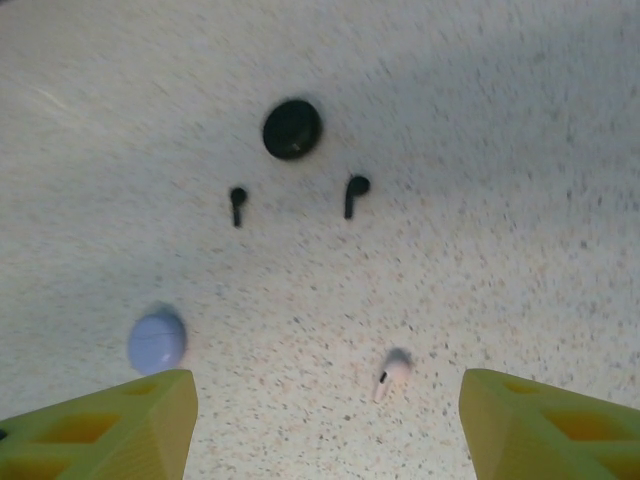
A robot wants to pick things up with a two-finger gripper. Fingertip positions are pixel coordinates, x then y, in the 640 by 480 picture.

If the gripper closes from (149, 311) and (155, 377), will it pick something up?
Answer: Yes

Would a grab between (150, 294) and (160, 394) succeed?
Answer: Yes

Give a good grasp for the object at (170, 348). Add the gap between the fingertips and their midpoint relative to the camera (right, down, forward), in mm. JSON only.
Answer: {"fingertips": [[149, 390], [168, 295]], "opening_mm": 77, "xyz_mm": [-133, 81, 319]}

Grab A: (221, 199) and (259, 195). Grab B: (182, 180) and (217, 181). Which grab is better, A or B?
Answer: A

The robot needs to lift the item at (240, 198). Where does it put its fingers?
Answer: [[210, 210], [273, 189]]

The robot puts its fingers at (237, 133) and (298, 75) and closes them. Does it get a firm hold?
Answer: No

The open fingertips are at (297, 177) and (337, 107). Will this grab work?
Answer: No

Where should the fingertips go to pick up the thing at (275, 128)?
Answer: [[264, 165], [327, 102]]

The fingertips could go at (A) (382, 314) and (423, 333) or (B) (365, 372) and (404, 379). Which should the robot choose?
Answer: B

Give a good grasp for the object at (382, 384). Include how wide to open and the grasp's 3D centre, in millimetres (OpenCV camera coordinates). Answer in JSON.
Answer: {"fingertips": [[362, 394], [403, 374]], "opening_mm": 30, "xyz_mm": [39, 91, 251]}

